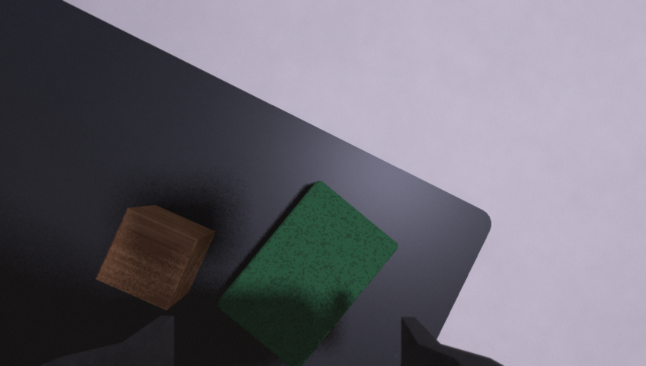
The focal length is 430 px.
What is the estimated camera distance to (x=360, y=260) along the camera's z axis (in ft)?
0.766

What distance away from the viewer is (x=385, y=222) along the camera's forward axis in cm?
26.7

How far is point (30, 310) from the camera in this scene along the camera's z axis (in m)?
0.264

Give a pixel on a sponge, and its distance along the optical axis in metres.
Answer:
(307, 274), 0.233 metres

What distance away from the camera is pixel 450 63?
27.0 centimetres

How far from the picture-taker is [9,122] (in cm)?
26.5

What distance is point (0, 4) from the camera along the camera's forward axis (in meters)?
0.266

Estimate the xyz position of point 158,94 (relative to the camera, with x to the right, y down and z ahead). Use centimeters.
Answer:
(-10.2, -5.5, 26.6)

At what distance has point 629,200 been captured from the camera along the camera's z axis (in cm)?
27.1

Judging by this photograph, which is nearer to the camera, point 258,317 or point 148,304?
point 258,317

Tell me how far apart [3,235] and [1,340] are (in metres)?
0.064

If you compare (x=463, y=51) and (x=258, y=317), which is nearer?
(x=258, y=317)

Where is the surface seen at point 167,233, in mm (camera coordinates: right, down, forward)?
(-82, 27, 225)

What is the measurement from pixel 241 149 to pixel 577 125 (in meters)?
0.213

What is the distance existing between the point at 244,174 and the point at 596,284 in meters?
0.233

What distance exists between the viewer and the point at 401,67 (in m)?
0.270

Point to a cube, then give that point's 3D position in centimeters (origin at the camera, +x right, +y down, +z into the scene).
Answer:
(155, 255), at (-8.8, 3.8, 22.5)

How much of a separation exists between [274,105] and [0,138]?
0.561 ft
